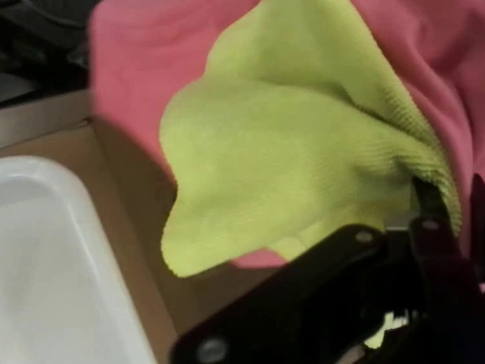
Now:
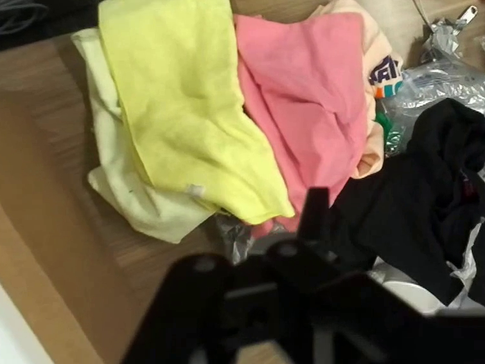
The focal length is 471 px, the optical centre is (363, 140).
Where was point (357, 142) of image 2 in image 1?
hidden
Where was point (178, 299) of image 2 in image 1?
on the gripper
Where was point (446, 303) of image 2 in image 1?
out of view
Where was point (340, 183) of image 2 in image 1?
hidden
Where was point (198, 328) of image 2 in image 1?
on the gripper
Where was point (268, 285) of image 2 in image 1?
on the gripper
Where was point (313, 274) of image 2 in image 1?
on the gripper
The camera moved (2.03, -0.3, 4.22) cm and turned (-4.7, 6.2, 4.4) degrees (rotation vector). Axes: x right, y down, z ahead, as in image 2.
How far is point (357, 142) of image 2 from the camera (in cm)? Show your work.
In image 1: hidden, so can't triangulate
Estimated depth ≈ 60.5 cm
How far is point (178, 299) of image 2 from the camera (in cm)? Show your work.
In image 1: it moves with the camera, so can't triangulate
Estimated depth ≈ 9.7 cm
